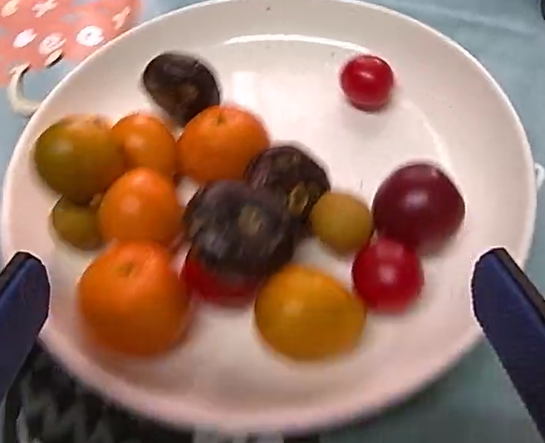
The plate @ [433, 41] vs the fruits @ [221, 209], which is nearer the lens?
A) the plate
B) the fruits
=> B) the fruits
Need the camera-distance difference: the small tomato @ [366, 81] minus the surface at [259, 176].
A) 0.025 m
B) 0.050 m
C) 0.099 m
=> B) 0.050 m
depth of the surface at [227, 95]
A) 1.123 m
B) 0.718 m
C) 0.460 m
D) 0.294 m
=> D) 0.294 m
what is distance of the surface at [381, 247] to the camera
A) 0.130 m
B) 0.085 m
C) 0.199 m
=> C) 0.199 m
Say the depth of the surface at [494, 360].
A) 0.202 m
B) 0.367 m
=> A) 0.202 m
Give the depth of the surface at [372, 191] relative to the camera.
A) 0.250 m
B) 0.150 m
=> A) 0.250 m
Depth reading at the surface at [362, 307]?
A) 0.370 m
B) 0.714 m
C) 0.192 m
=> C) 0.192 m
